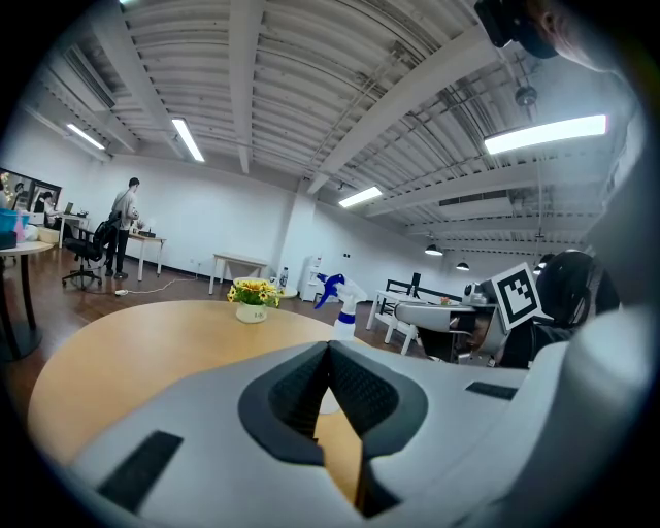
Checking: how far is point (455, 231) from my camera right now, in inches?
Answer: About 150.9 in
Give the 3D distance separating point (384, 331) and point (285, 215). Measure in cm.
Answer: About 361.1 cm
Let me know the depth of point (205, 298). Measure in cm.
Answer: About 228.2 cm
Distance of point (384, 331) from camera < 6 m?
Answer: Yes
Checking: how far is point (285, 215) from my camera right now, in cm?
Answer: About 393.5 cm
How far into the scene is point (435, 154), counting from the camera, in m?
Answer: About 1.955 m
